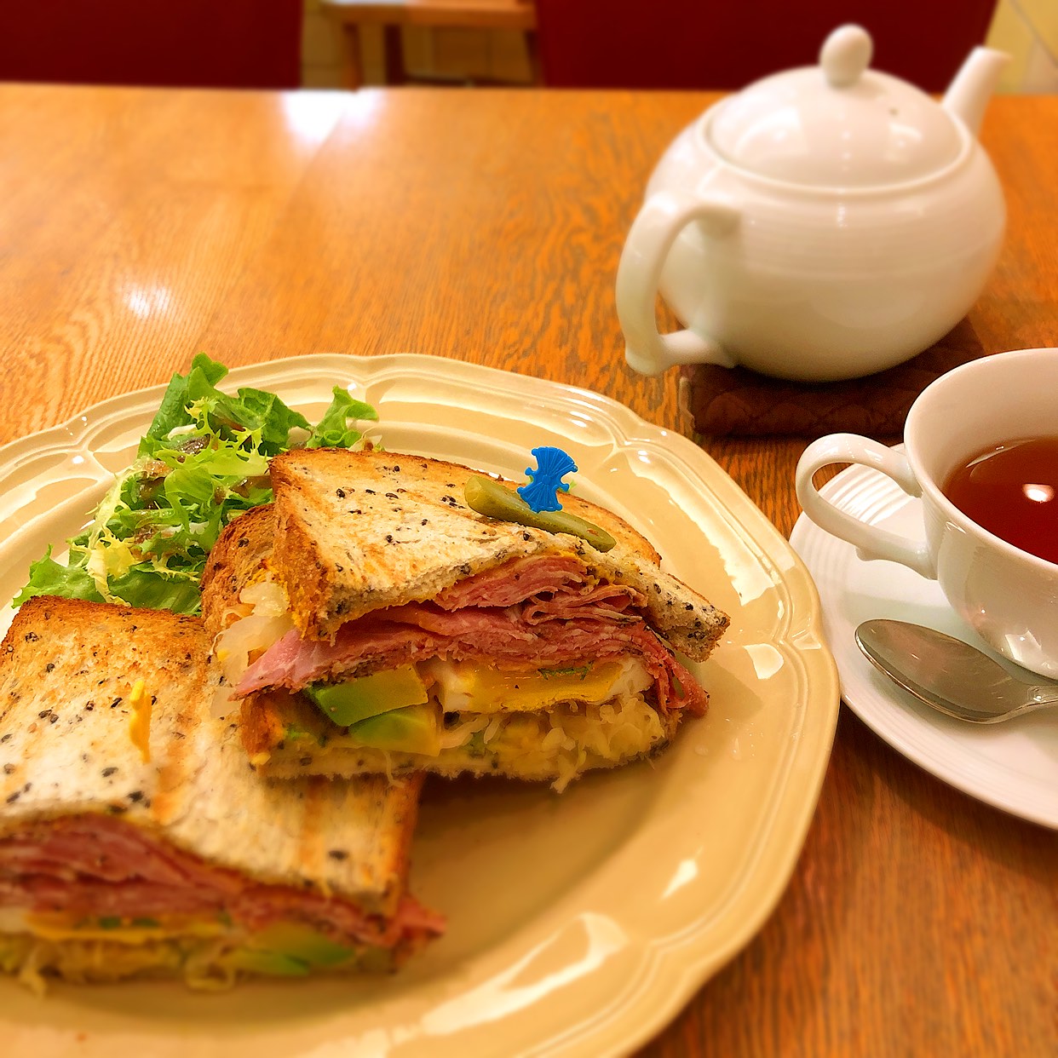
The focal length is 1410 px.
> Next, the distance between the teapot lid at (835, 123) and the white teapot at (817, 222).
39 millimeters
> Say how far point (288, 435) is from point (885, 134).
238 millimeters
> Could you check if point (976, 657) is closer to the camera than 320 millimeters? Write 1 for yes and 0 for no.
0
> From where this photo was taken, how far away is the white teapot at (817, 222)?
482 millimeters
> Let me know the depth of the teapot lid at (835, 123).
492 millimeters
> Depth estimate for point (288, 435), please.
523 millimeters
